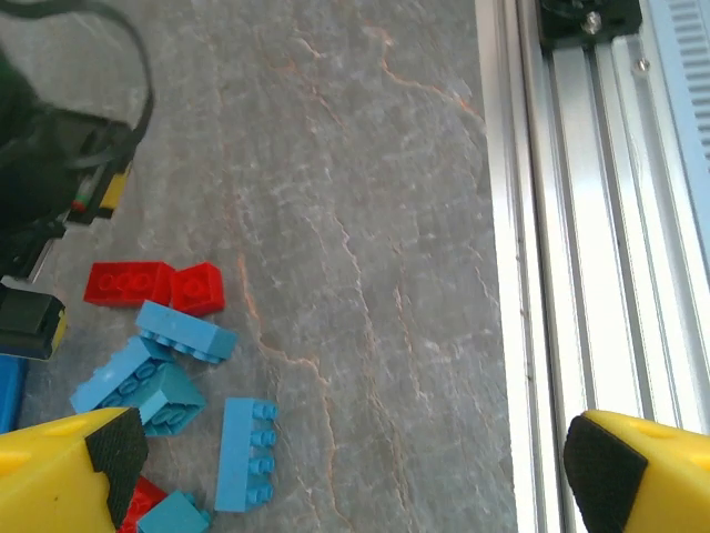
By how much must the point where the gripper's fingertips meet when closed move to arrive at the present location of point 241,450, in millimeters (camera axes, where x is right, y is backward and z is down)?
(-66, -167, 75)

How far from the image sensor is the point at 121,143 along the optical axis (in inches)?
9.61

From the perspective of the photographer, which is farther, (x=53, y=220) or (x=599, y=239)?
(x=599, y=239)

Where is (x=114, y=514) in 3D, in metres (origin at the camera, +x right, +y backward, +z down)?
(-0.045, -0.083, 0.048)

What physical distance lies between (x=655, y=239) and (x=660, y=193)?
0.109 ft

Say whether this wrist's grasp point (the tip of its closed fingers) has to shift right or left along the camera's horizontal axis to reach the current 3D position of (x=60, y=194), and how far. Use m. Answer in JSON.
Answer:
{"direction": "left", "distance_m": 0.137}

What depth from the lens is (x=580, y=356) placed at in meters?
0.267

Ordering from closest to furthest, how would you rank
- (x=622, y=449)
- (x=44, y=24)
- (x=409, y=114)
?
1. (x=622, y=449)
2. (x=409, y=114)
3. (x=44, y=24)

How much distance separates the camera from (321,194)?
0.345 metres

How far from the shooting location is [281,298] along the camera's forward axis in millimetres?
323

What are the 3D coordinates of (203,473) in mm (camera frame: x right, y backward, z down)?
(-98, -292, 139)

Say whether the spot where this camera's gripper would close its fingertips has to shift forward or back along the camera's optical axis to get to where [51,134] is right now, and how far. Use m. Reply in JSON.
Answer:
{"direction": "forward", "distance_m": 0.099}

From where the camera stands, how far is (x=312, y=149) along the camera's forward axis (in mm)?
362

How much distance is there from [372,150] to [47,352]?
0.254 metres

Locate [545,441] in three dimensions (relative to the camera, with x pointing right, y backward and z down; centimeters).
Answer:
(11.6, -25.6, 10.3)

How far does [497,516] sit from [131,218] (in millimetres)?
359

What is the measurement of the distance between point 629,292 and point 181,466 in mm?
317

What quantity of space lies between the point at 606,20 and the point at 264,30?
0.972 ft

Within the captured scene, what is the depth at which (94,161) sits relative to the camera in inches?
8.64

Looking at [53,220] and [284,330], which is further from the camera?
[284,330]

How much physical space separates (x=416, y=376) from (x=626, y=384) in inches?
4.85

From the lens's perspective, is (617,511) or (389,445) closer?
(617,511)

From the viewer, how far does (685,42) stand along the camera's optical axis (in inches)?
12.50

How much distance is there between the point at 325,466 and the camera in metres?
0.276

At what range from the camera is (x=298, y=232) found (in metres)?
0.338

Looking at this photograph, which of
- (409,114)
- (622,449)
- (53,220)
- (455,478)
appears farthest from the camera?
(409,114)

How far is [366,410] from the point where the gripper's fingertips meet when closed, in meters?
0.198
